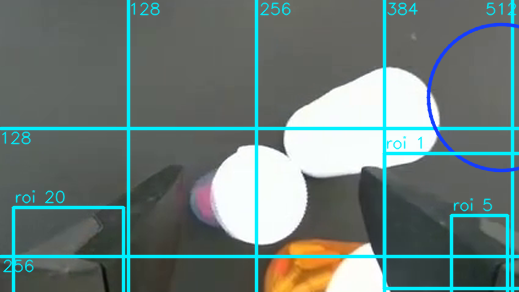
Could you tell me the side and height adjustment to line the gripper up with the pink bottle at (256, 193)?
Left: 0.005 m; down: 0.003 m
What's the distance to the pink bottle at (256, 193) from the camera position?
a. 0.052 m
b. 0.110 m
b
